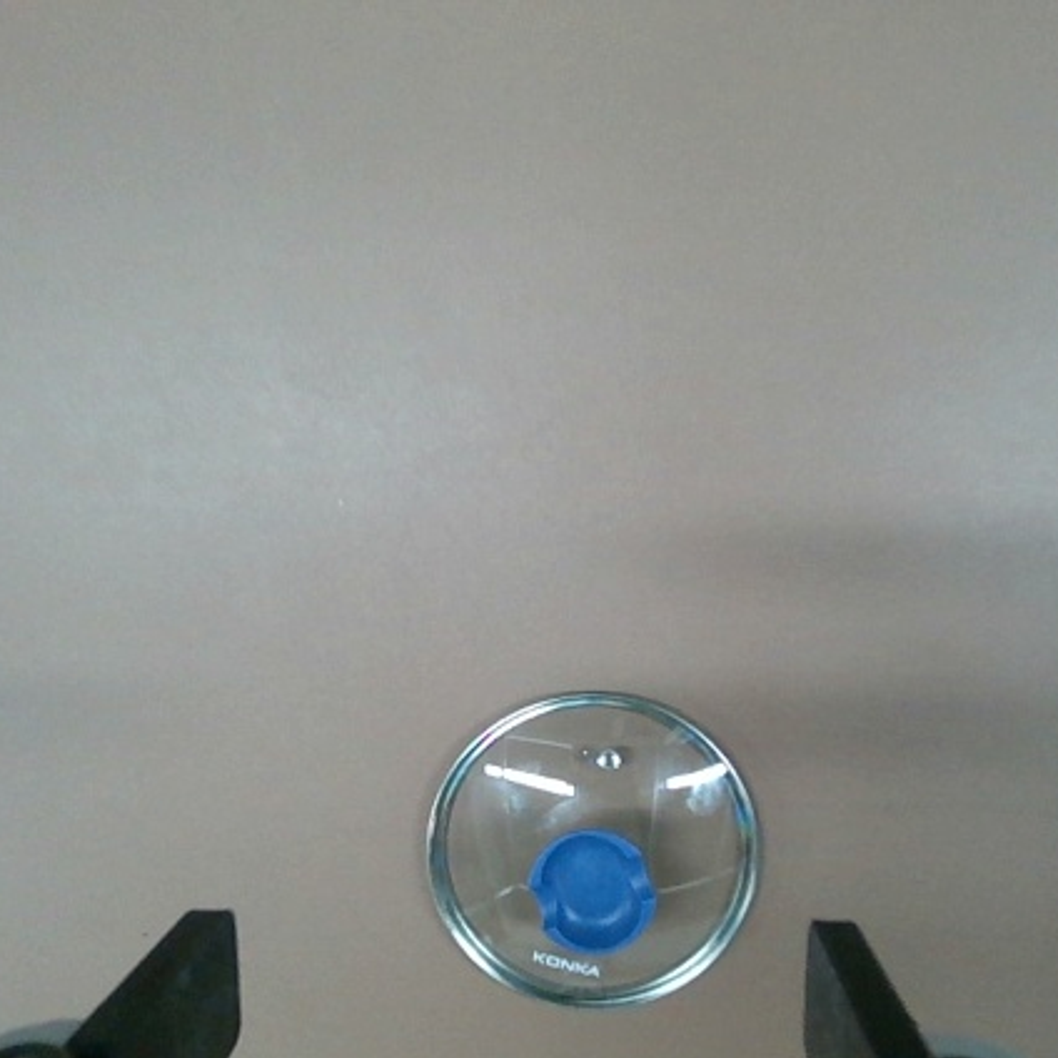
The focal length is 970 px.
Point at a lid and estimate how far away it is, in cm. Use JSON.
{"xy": [590, 834], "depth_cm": 45.8}
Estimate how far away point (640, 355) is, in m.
0.477
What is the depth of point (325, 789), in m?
0.505
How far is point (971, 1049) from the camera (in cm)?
52.0
